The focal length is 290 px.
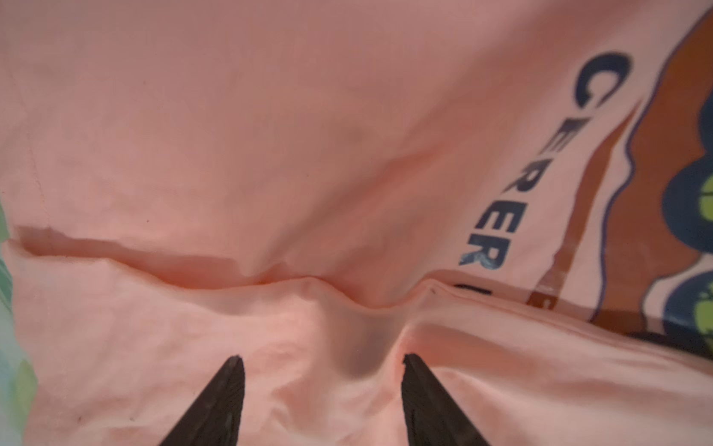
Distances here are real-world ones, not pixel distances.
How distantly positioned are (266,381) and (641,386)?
0.466ft

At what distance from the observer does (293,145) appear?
103 mm

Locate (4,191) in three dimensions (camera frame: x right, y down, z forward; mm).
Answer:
(-172, -14, 122)

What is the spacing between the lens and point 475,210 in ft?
0.338

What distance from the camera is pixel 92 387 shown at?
5.71 inches

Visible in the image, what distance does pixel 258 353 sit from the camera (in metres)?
0.130

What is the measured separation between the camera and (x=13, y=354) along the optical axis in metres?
0.153

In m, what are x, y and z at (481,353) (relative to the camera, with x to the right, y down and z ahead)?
(0.047, 0.046, 0.118)

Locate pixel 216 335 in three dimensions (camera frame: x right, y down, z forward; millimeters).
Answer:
(-65, 48, 128)

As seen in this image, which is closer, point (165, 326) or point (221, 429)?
point (221, 429)

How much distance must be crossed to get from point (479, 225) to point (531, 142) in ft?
0.094

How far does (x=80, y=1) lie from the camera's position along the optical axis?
0.095m

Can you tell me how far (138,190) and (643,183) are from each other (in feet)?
0.587

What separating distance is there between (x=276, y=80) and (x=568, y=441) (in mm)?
167

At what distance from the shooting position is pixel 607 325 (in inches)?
4.31

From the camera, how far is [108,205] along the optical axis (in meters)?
0.117

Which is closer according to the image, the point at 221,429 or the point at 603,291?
the point at 221,429

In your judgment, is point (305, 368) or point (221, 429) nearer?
point (221, 429)

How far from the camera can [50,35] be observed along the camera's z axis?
10.0 cm

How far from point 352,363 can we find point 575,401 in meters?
0.082

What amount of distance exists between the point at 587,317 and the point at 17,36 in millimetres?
241
